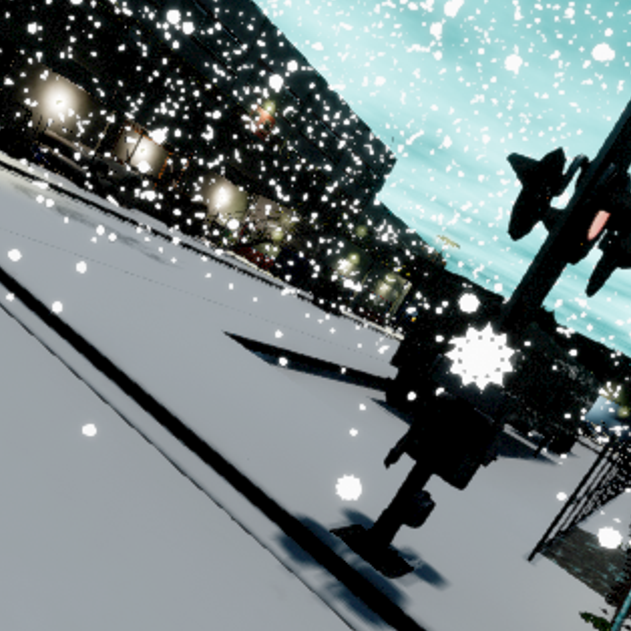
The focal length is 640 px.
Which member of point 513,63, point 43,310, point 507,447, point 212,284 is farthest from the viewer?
point 507,447

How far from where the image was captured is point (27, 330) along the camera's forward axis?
7508mm

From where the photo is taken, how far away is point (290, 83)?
1956 inches

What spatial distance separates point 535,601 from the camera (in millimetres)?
7465

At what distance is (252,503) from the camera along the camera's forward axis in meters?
6.12

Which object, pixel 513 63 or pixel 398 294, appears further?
pixel 398 294

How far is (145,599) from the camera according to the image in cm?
390

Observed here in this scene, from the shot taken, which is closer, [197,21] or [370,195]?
[197,21]

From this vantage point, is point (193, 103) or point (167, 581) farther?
point (193, 103)

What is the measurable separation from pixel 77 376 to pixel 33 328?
1056mm

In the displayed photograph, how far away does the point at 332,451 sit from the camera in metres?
8.93

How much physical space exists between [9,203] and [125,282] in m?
5.72

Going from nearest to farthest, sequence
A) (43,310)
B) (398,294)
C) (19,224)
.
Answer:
1. (43,310)
2. (19,224)
3. (398,294)

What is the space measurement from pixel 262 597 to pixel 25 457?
2.13 metres

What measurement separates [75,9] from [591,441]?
213 ft

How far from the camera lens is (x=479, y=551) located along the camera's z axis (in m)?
8.18

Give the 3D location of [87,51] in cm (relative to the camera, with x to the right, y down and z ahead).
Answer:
(-1285, -1465, 3554)

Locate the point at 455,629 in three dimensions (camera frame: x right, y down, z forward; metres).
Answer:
(1.13, 2.63, 5.38)

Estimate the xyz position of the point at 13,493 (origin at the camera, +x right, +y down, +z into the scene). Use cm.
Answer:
(-210, 123, 414)

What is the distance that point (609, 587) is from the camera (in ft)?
33.8

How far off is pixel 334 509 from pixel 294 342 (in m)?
11.3

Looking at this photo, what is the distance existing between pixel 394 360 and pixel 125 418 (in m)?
13.0

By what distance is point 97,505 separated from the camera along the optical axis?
4618 mm
